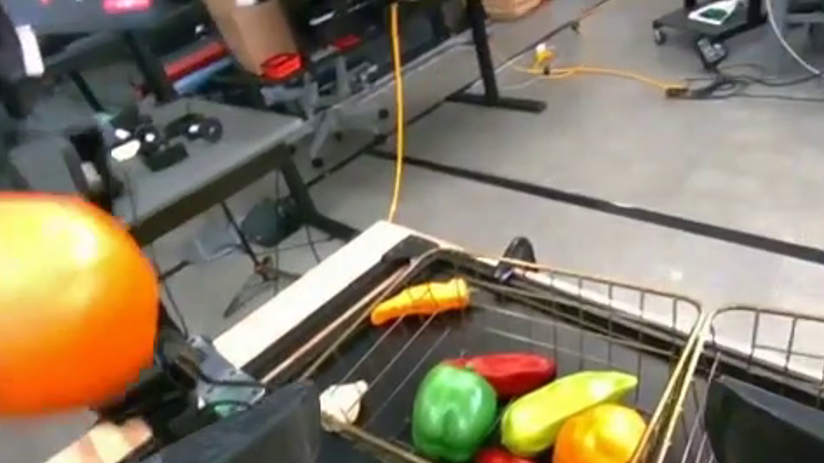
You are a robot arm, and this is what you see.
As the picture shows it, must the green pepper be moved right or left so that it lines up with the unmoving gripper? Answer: right
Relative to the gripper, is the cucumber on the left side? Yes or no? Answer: No
